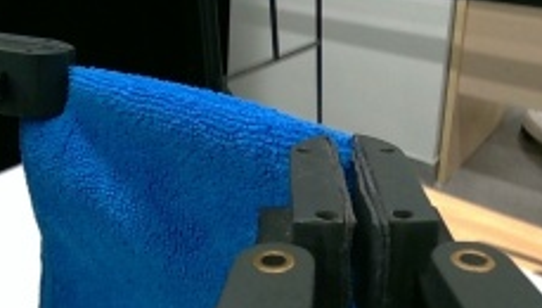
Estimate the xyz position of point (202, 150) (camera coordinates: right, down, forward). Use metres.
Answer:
(-0.018, -0.001, 0.138)

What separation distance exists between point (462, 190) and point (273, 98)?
0.78 m

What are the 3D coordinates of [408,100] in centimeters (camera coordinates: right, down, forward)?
(43.9, -17.0, 162.0)

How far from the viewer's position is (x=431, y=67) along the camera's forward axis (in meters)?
1.52

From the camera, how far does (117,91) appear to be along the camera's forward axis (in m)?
0.17

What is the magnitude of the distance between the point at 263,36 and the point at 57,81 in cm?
178.8

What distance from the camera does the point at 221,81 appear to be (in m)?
1.79

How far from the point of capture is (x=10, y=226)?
20.75 inches

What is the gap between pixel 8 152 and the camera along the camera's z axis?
1.61 metres

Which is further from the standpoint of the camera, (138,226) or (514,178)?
(514,178)

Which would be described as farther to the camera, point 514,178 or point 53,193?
point 514,178

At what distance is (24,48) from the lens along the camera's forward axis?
18.0 cm

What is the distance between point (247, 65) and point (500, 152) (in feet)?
3.33

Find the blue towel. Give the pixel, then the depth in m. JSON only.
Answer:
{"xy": [162, 204], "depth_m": 0.162}

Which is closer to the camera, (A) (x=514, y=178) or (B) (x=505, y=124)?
(A) (x=514, y=178)

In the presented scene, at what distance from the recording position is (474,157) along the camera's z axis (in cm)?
182.2

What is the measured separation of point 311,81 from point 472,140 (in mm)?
612

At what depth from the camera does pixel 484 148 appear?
1.88 m
